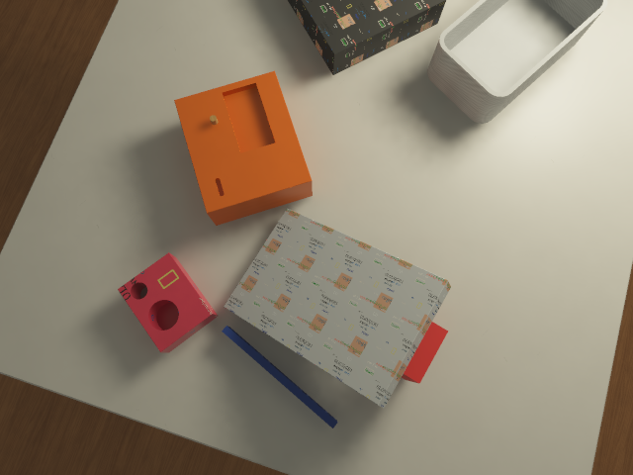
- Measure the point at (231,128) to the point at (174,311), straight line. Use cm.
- 22.7 centimeters
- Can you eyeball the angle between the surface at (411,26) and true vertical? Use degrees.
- 0°
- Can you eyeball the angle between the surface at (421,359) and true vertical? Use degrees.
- 90°
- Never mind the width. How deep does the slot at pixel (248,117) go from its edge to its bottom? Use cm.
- 1.0 centimeters
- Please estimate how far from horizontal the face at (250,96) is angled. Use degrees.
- 0°
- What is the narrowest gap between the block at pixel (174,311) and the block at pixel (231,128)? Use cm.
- 6.2 centimeters
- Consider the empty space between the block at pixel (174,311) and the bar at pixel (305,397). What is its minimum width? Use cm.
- 1.9 centimeters
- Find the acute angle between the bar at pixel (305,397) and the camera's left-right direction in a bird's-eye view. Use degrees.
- 40°
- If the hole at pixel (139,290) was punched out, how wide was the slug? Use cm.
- 1.9 centimeters
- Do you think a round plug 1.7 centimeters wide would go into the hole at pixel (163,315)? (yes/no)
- yes
